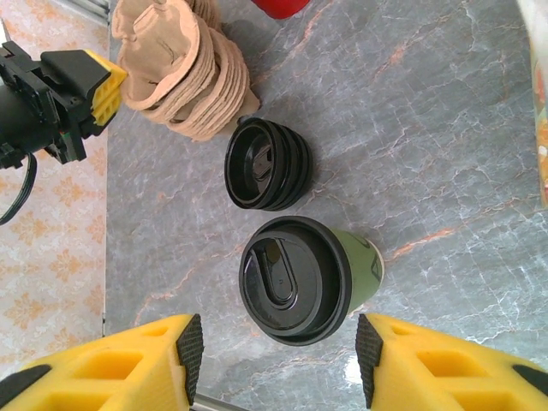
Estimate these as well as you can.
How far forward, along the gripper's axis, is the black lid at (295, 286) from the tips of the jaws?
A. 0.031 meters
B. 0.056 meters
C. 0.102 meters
C.
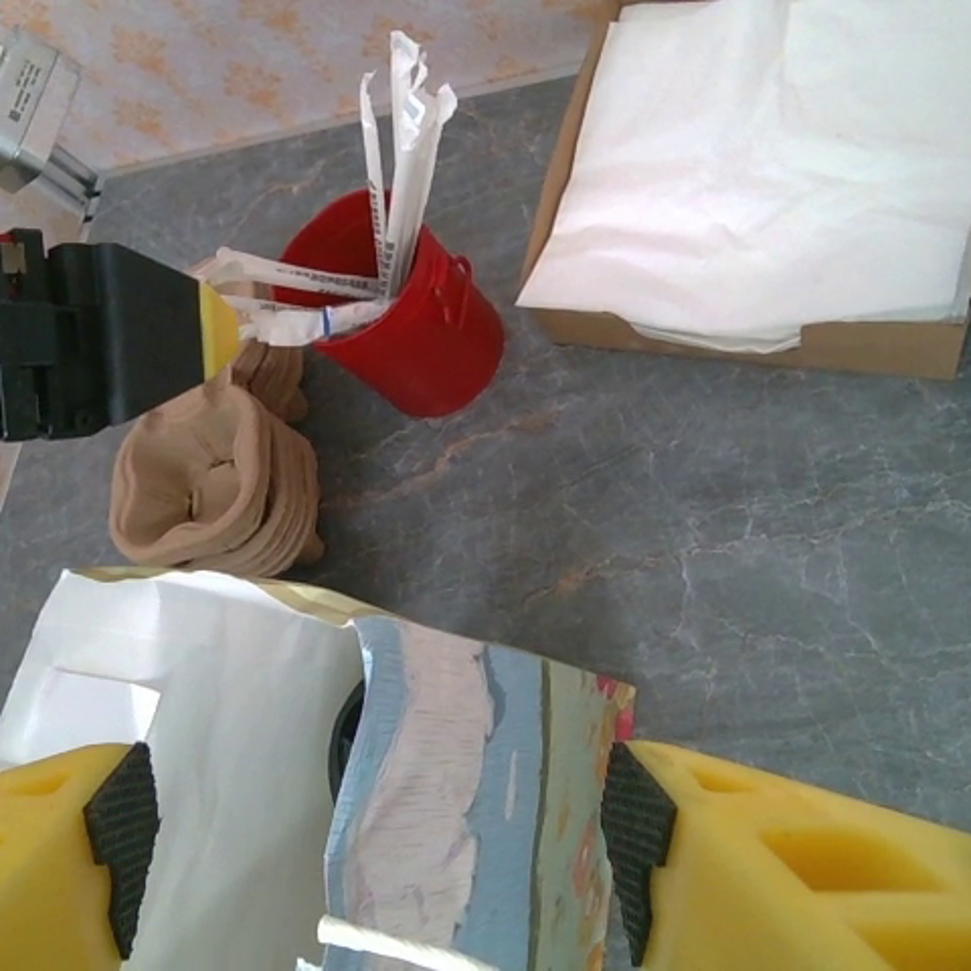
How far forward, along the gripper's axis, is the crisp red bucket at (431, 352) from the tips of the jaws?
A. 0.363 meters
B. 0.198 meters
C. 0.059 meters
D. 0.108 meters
A.
